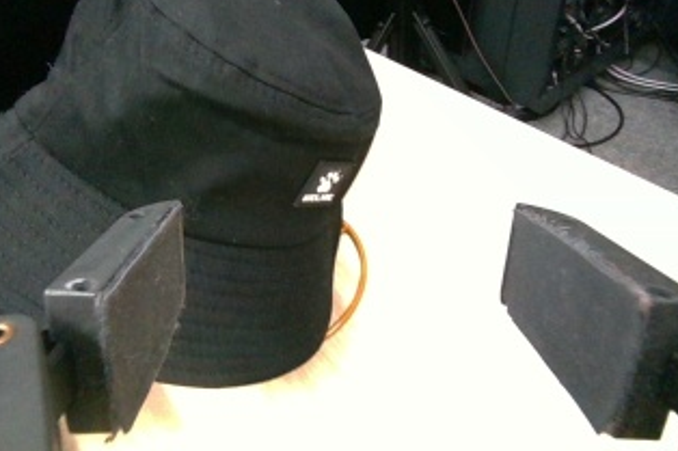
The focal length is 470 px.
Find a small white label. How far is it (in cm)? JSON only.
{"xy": [322, 186], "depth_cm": 24.6}
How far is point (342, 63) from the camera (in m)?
0.241
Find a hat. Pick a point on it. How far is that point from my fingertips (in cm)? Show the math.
Where the fingertips would meet: at (334, 221), depth ~ 11.2 cm
Hat: at (208, 119), depth ~ 19.3 cm
Ahead = object depth - fingertip depth = 19.3 - 11.2 = 8.1 cm
Right of the fingertips ~ -4.5 cm
Down from the fingertips ~ -3.7 cm
Straight-line distance = sqrt(ahead**2 + right**2 + down**2) = sqrt(8.1**2 + (-4.5)**2 + (-3.7)**2) = 10.0 cm
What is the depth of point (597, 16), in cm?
133.4
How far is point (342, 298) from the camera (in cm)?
36.7
